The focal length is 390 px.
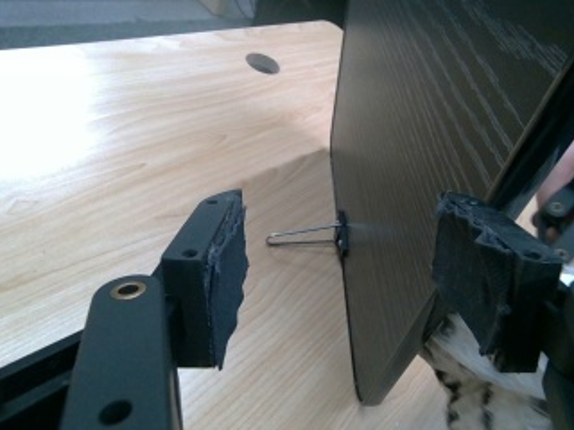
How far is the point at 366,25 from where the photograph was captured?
0.949ft

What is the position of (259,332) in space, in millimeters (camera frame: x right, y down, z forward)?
(-21, 90, 297)

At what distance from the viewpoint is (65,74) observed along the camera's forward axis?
401mm

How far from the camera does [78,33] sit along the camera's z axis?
4.939ft

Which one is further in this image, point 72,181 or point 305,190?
point 305,190

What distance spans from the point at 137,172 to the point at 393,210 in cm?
24.0

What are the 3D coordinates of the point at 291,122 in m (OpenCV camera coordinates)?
(0.006, -0.113, 0.479)

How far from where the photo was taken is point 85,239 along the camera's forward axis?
29.9cm

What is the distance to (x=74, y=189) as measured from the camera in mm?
322

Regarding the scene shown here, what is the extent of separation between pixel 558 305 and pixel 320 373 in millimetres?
247

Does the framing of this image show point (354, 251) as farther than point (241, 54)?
No

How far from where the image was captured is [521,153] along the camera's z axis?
0.10m

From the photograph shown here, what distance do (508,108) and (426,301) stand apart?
89mm

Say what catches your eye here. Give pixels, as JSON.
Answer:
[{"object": "small wire clip", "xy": [307, 235]}]

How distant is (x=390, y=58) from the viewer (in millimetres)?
230

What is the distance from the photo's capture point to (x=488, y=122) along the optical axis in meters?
0.12

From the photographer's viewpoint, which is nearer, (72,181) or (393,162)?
(393,162)

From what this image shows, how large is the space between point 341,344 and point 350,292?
0.04 m
